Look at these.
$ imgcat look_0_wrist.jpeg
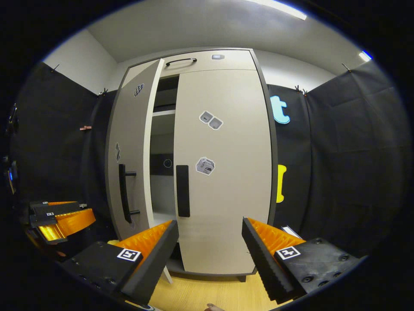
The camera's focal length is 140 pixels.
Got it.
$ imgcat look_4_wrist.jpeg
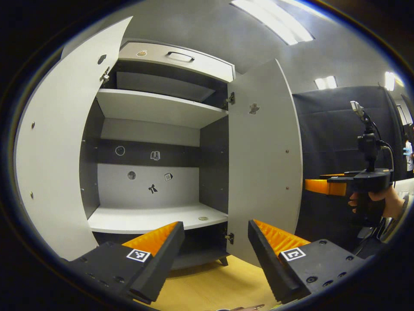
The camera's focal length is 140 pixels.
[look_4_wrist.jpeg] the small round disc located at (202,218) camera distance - 0.46 m
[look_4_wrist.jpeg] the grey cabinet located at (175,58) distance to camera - 0.40 m
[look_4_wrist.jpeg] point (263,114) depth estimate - 0.36 m
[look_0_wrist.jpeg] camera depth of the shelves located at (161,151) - 0.64 m
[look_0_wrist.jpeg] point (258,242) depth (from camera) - 0.09 m
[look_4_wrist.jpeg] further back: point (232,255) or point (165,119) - point (165,119)
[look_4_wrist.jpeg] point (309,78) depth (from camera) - 1.45 m
